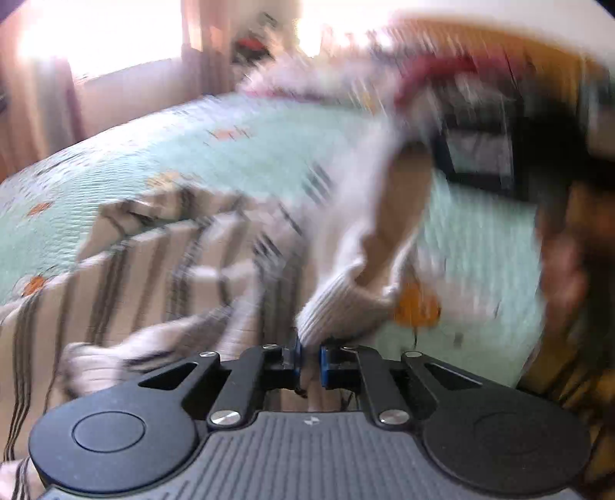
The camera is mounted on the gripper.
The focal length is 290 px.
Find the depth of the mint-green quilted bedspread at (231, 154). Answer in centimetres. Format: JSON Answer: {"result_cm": 58.5}
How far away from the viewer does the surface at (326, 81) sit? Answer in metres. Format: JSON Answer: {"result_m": 1.035}
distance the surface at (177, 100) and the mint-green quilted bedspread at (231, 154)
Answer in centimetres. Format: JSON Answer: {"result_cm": 197.8}
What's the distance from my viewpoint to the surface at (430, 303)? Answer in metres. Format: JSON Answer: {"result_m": 0.260}
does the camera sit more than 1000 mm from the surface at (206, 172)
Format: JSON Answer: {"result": false}
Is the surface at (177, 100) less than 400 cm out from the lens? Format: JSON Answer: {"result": true}
